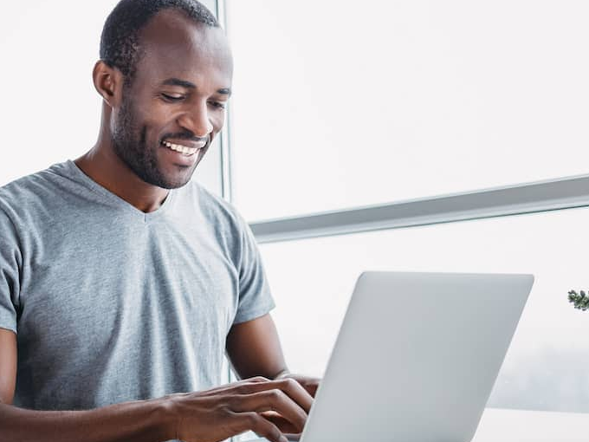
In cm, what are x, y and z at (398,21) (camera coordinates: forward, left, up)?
(187, -21, 41)

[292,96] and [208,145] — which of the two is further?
[292,96]

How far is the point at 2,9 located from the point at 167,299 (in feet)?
6.23

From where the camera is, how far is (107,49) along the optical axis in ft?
4.69

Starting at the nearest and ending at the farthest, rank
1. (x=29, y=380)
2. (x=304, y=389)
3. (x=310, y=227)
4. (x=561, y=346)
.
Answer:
(x=304, y=389) → (x=29, y=380) → (x=561, y=346) → (x=310, y=227)

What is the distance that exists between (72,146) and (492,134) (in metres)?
1.33

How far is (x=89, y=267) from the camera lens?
51.1 inches

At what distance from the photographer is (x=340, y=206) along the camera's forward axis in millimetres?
1948

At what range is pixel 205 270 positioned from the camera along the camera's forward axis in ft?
4.76

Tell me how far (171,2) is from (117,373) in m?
0.58

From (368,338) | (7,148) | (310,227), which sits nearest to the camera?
(368,338)

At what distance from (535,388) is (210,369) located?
0.60 meters

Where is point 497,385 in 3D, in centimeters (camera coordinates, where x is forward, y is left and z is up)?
(169, -37, -30)

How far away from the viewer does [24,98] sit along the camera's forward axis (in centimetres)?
281

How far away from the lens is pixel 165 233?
1421mm

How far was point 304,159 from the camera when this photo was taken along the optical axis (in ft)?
6.67

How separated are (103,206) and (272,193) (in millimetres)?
777

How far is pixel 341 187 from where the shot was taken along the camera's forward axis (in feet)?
6.40

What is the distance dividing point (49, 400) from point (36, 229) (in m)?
0.25

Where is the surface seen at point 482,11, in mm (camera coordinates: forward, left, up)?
(1749, -357, 399)

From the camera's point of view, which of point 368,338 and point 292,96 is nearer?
point 368,338

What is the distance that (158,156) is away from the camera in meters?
1.37

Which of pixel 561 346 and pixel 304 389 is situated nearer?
pixel 304 389
